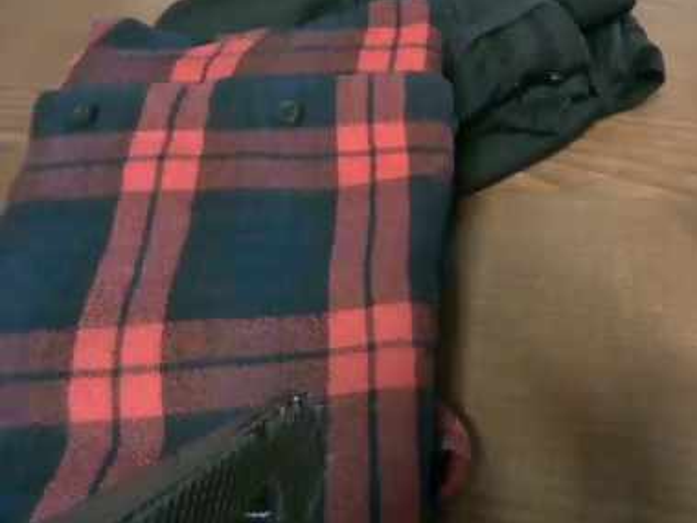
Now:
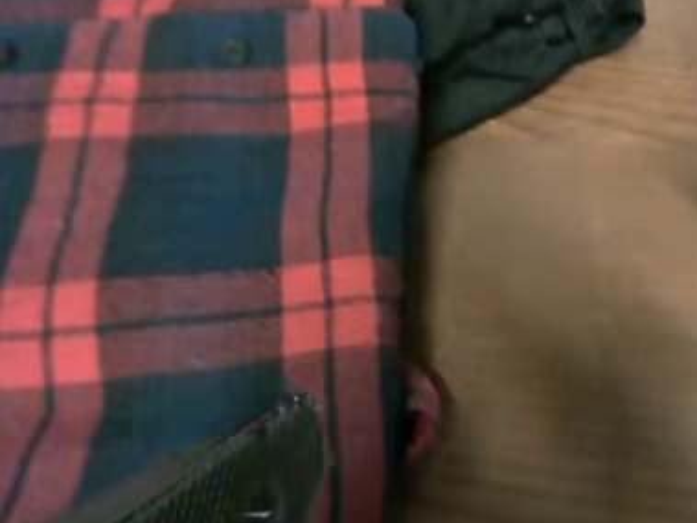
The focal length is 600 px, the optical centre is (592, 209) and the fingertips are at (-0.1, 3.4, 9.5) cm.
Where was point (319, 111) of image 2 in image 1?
[364, 167]
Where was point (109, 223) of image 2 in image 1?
[174, 270]
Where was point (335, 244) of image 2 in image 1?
[378, 291]
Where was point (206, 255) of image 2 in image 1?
[261, 300]
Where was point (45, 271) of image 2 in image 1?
[116, 314]
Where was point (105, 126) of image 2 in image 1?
[174, 181]
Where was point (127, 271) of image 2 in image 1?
[190, 314]
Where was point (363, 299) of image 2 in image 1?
[402, 343]
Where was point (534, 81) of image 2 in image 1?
[560, 136]
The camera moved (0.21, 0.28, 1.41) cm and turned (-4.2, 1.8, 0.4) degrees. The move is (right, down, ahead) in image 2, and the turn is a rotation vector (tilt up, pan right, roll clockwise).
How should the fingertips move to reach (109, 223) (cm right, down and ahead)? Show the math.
In image 1: (174, 270)
Lens distortion: small
Corrected for the turn = (174, 270) rotated by (4.2, -1.8, -0.4) degrees = (148, 230)
Shift in x = 148 - 109 = 39 px
Pixels from centre = 148 - 592 = -444 px
Depth = (focal length * move right - pixels from centre * move ahead) / shift = (600 * 0.21 - (-444) * 1.41) / 39 = (126 - (-626.04)) / 39 = 752.04 / 39 = 19.3 cm
Right of the camera: about -15.8 cm
Down from the camera: about 0.5 cm
Offset = (right, down, depth) - fingertips = (-15.8, 0.5, 19.3) - (-0.1, 3.4, 9.5) = (-15.7, -2.9, 9.8) cm
Would the fingertips close on that exact spot? no
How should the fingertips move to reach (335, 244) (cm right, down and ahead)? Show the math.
In image 1: (378, 291)
Lens distortion: small
Corrected for the turn = (378, 291) rotated by (4.2, -1.8, -0.4) degrees = (359, 249)
Shift in x = 359 - 335 = 24 px
Pixels from centre = 359 - 592 = -233 px
Depth = (focal length * move right - pixels from centre * move ahead) / shift = (600 * 0.21 - (-233) * 1.41) / 24 = (126 - (-328.53)) / 24 = 454.53 / 24 = 18.9 cm
Right of the camera = (x - centre x) * depth / focal length = (335 - 592) * 18.9 / 600 = -8.1 cm
Down from the camera = (y - centre y) * depth / focal length = (244 - 209) * 18.9 / 600 = 1.1 cm
Offset = (right, down, depth) - fingertips = (-8.1, 1.1, 18.9) - (-0.1, 3.4, 9.5) = (-8.0, -2.3, 9.4) cm
Would the fingertips close on that exact spot? no
